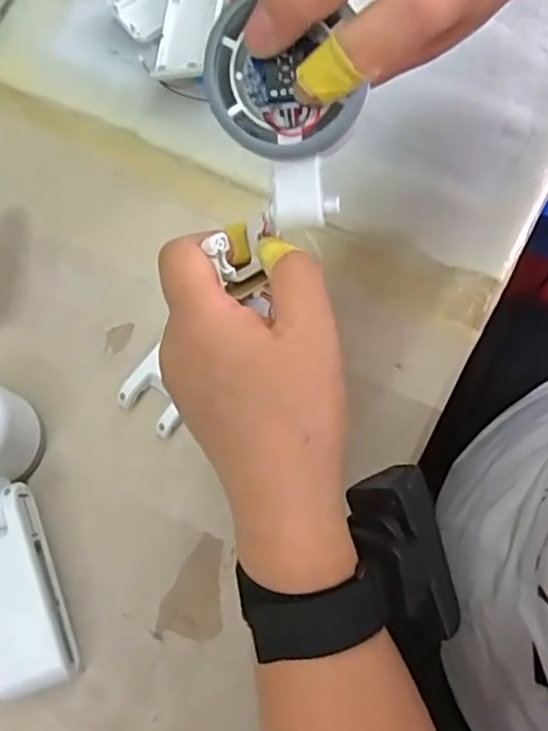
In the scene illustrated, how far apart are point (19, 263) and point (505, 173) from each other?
0.319 meters

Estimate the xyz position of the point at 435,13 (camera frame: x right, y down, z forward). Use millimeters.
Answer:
(53, -116, 218)

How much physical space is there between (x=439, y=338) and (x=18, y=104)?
32.7 cm

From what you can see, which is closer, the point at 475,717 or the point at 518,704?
the point at 518,704

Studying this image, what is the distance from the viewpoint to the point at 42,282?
40.8cm

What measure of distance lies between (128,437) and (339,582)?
184 mm

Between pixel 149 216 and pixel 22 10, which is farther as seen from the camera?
pixel 22 10

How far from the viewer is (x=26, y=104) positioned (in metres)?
0.449

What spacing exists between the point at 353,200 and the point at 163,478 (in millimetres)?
211

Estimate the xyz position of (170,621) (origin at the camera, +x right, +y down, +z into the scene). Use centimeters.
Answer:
(-5.6, 13.9, 34.5)

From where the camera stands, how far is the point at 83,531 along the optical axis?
0.369 meters

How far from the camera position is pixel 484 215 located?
0.416 meters

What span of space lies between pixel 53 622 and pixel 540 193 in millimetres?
382

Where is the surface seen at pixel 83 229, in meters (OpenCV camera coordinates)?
(-0.125, -0.088, 0.422)

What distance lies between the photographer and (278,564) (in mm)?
243

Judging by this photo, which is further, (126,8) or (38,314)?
(126,8)

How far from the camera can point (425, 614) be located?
0.268 metres

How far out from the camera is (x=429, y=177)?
42.5cm

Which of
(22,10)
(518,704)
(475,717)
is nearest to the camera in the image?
(518,704)

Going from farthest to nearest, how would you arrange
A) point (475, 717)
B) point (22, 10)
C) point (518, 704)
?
point (22, 10) → point (475, 717) → point (518, 704)

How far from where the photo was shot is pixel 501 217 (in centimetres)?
41.4

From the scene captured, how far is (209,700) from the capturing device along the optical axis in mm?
332

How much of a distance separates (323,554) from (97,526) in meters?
0.179
